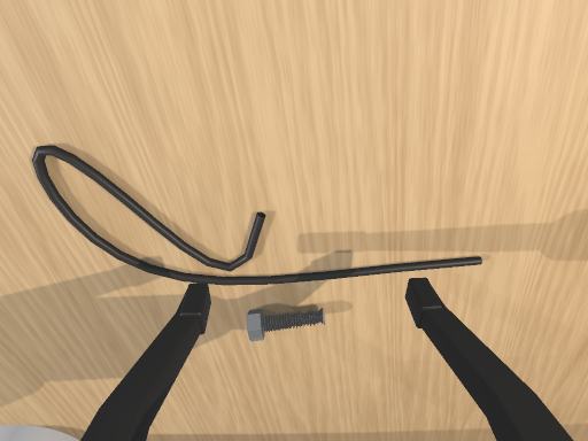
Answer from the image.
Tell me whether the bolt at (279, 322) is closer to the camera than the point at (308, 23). No
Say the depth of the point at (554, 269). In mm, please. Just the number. 217
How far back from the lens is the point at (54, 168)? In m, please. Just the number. 0.166
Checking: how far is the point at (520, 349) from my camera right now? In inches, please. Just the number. 10.1
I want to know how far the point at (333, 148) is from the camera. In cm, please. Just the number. 16.9
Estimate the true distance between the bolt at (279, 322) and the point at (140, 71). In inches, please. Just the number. 5.6
